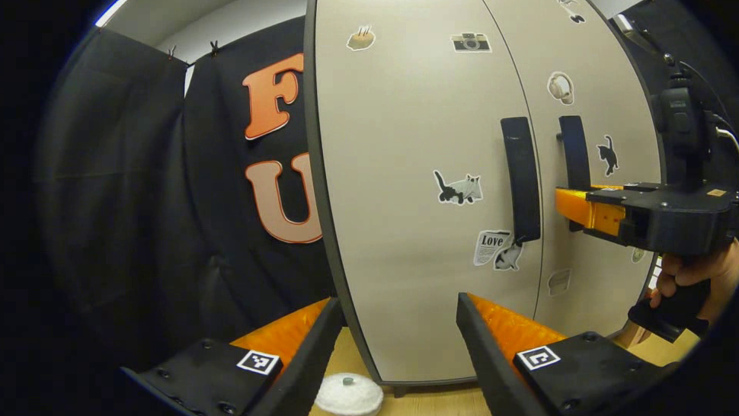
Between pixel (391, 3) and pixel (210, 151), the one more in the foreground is pixel (391, 3).
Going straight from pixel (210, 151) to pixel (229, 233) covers 34 centimetres.
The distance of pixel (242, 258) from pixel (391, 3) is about 90 centimetres.
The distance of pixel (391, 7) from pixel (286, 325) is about 40 centimetres.
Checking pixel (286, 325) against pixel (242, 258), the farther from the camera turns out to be pixel (242, 258).
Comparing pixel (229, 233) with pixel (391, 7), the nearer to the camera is pixel (391, 7).
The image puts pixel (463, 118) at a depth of 24 centimetres.
